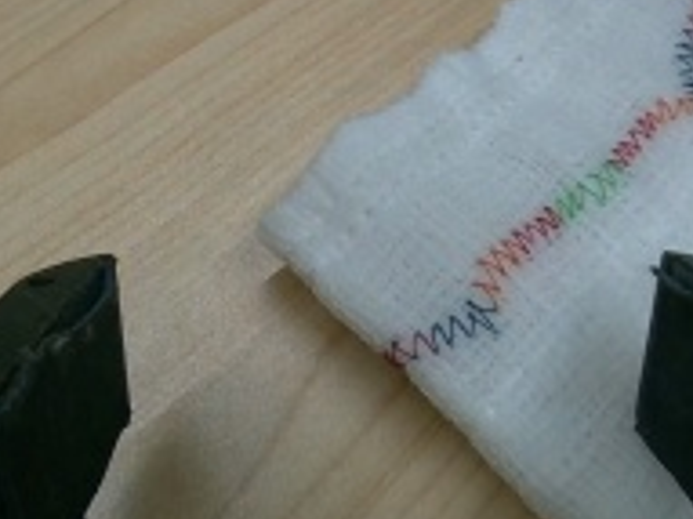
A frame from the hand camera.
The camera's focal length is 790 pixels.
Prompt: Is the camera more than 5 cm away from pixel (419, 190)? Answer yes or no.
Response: yes

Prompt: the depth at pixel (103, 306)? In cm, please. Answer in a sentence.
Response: From where the picture was taken, pixel (103, 306) is about 8.7 cm away.

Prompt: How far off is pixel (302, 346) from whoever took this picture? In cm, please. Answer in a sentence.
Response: Measured from the camera, pixel (302, 346) is 11.9 cm away.

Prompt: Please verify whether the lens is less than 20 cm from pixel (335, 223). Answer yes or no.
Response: yes

